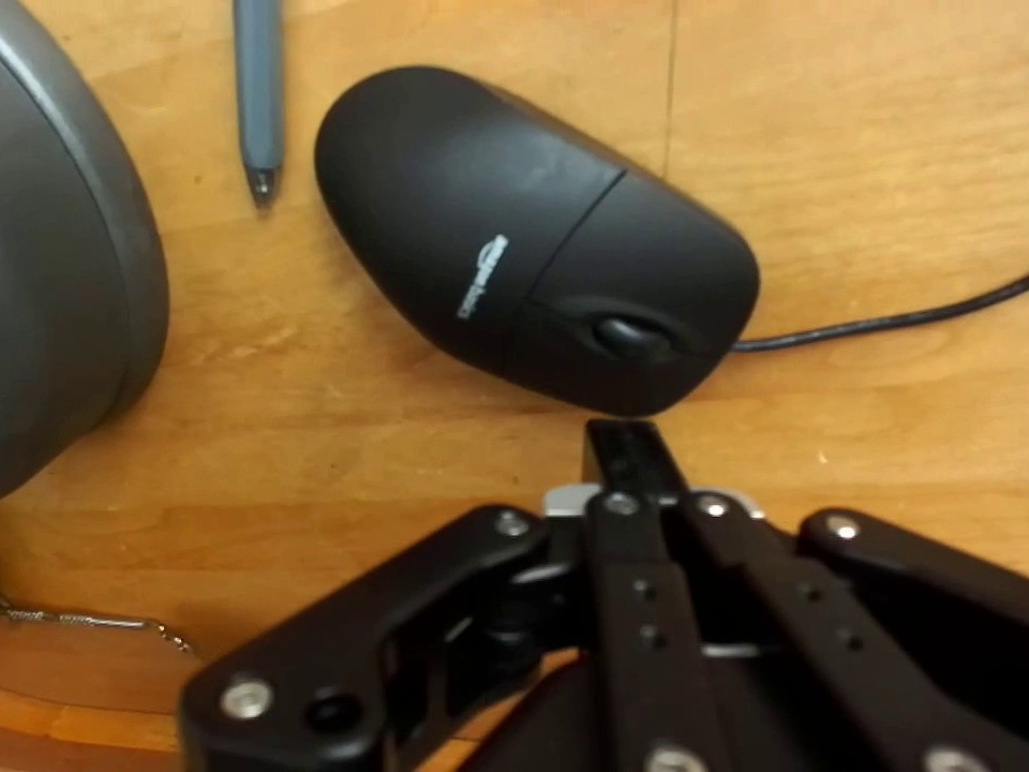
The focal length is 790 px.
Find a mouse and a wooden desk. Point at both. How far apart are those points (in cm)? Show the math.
Mouse: pixel (521, 236), depth ≈ 16.2 cm
Wooden desk: pixel (918, 451), depth ≈ 19.7 cm
Gap across the image ≈ 11.2 cm
Depth gap = 19.7 - 16.2 = 3.5 cm
Distance = sqrt(gap across the image^2 + depth gap^2) = sqrt(11.2^2 + 3.5^2) = 11.7 cm
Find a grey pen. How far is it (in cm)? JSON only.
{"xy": [258, 86], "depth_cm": 18.1}
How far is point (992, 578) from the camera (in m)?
0.108
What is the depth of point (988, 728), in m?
0.073
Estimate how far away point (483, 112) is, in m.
0.162
